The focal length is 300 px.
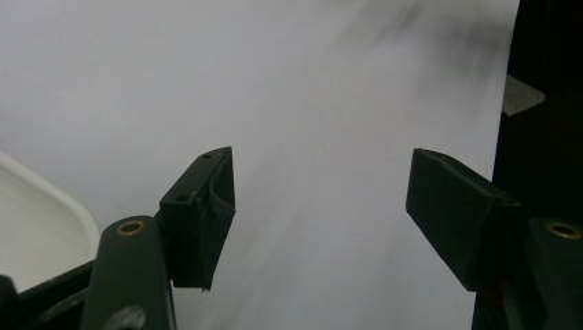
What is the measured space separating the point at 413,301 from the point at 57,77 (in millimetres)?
289

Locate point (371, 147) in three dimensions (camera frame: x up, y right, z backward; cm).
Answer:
(1.4, 6.4, -23.7)

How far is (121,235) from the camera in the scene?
68 mm

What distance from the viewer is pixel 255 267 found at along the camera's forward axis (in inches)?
6.76

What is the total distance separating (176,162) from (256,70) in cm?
11.2

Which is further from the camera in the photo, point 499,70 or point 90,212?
point 499,70

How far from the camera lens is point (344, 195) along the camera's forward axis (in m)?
0.209

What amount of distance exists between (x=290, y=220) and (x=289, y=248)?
0.059ft

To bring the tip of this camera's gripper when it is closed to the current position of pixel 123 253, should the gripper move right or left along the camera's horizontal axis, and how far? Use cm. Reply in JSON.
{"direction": "left", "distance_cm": 4.5}

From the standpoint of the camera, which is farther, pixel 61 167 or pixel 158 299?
pixel 61 167

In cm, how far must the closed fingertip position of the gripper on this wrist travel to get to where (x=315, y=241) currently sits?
8.9

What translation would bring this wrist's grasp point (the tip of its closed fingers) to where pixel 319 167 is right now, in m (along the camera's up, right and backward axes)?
(0.001, 0.011, -0.107)

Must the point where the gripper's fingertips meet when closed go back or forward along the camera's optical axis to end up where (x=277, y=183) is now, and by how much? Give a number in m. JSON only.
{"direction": "forward", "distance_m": 0.093}

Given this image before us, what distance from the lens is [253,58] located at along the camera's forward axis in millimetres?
268

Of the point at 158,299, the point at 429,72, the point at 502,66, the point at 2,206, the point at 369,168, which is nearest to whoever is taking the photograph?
the point at 158,299

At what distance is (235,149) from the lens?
213 millimetres

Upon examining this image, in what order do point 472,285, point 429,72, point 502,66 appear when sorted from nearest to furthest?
point 472,285
point 429,72
point 502,66

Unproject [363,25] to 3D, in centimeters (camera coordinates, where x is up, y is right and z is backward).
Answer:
(15.5, 8.0, -33.0)

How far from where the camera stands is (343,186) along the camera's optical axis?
213 mm

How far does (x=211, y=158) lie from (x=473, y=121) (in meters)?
0.269

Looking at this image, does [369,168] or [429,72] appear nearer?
[369,168]

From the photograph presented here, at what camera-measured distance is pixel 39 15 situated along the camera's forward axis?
24.7 cm

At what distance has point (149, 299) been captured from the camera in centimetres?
5.1

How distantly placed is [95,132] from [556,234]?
23.5cm

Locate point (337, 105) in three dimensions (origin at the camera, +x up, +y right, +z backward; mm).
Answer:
(51, 39, -256)

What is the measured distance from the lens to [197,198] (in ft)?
0.239

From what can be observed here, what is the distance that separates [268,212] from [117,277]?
0.137 meters
